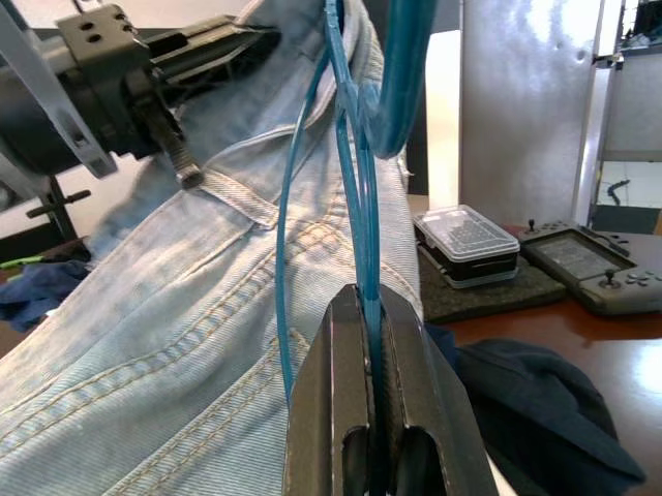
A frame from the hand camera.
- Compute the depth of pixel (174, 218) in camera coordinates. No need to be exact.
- about 18 cm
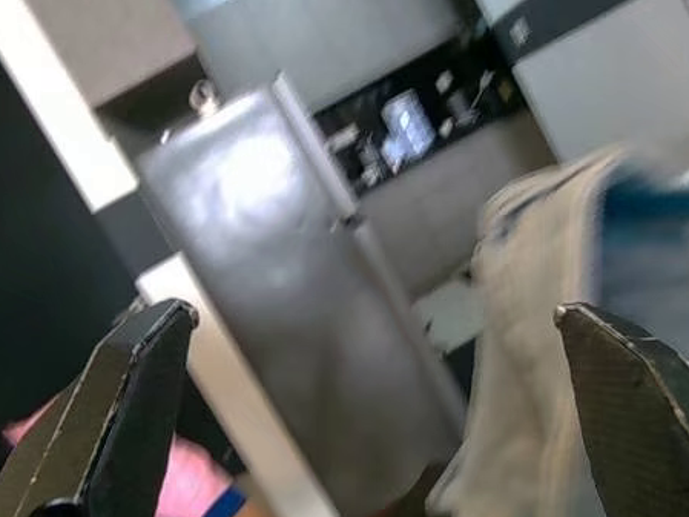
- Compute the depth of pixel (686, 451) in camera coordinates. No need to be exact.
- about 7 cm
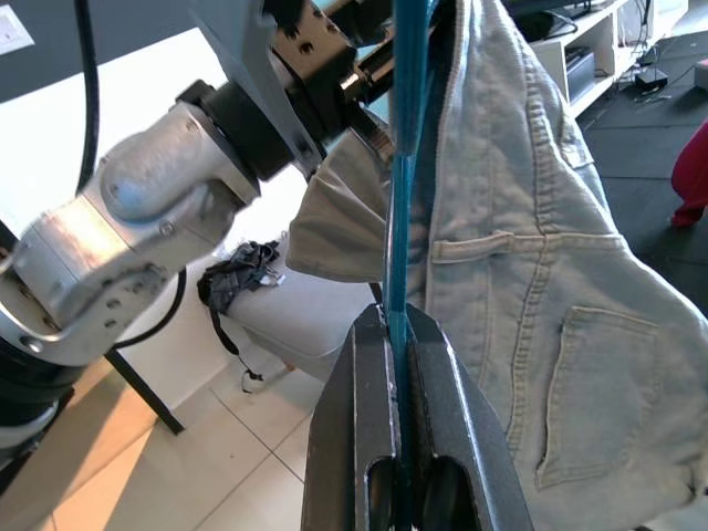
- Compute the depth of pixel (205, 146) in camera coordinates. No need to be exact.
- about 20 cm
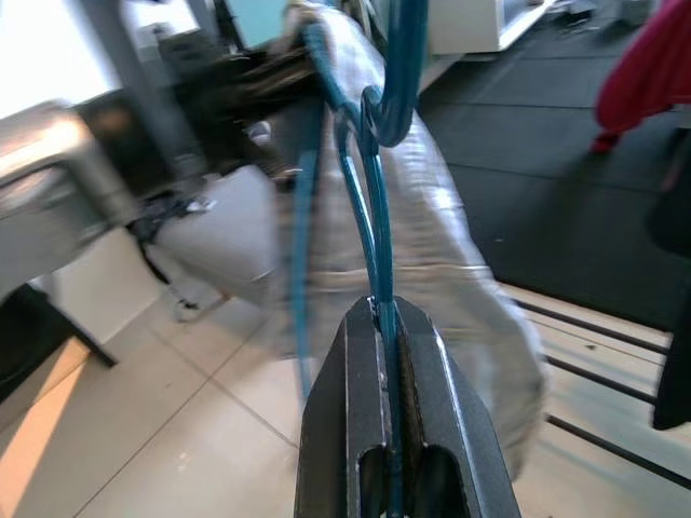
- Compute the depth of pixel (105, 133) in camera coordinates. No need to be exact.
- about 18 cm
